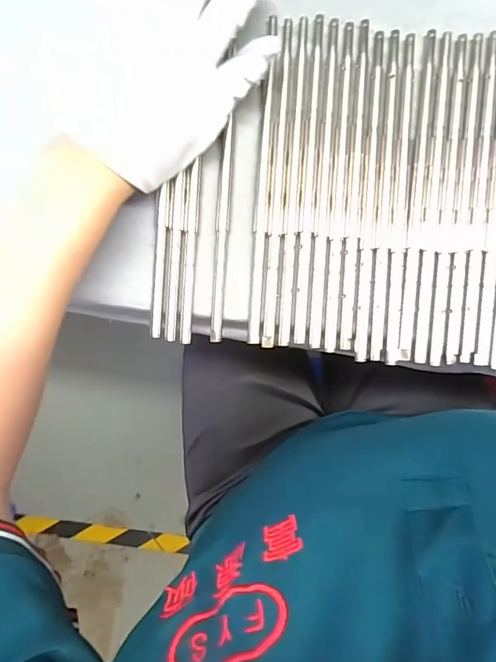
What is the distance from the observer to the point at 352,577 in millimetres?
175

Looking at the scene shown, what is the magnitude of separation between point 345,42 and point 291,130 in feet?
0.221

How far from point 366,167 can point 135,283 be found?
171 millimetres

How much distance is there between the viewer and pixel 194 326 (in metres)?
0.304

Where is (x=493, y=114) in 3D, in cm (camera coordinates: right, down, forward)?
(15.9, -13.9, 29.2)

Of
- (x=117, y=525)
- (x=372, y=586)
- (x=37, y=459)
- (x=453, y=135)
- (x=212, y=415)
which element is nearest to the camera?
(x=372, y=586)

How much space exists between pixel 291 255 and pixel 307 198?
0.128 feet

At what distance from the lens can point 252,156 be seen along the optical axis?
0.300 m

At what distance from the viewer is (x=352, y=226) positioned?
294mm

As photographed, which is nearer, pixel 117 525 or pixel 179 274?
pixel 179 274

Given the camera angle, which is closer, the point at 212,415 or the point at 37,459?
the point at 212,415

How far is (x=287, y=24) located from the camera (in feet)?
0.970

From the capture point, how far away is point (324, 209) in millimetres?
295

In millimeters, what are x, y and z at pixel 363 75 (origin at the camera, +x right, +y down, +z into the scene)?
(75, -166, 295)

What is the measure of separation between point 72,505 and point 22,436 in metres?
0.868

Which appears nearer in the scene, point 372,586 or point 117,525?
point 372,586

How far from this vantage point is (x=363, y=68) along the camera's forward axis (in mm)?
295

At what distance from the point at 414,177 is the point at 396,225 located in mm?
33

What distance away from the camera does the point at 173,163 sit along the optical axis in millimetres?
276

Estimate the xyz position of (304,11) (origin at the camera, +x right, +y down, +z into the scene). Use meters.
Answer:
(0.037, -0.208, 0.295)

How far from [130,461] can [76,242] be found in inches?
36.24

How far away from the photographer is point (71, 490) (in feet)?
3.300

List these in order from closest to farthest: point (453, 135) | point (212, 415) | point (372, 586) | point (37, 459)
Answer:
1. point (372, 586)
2. point (453, 135)
3. point (212, 415)
4. point (37, 459)
